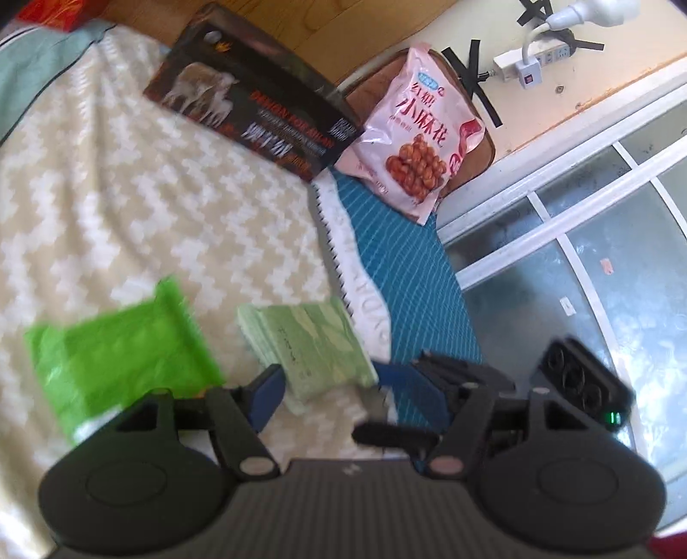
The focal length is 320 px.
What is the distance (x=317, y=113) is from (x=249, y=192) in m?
0.098

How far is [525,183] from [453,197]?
180mm

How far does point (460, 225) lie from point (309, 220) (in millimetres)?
536

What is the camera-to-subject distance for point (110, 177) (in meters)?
0.135

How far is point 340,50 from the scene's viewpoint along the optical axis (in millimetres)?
346

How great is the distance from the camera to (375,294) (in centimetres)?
29.0

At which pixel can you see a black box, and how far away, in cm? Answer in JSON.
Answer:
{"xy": [257, 107], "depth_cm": 22.9}

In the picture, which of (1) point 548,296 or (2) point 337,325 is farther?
(1) point 548,296

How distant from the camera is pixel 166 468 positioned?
0.053m

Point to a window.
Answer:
(601, 240)

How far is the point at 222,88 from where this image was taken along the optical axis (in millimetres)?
202

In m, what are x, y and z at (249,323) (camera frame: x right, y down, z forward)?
(-0.053, 0.014, 0.160)

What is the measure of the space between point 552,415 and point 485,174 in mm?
694

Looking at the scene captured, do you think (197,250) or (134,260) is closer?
(134,260)

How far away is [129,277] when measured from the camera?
0.126 m

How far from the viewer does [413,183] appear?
17.22 inches

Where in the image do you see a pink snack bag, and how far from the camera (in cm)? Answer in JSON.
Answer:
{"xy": [421, 137], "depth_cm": 40.2}

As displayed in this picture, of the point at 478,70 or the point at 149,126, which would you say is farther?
the point at 478,70

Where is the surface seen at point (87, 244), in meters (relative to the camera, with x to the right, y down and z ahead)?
(-0.126, -0.024, 0.112)

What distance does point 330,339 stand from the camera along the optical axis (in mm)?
183
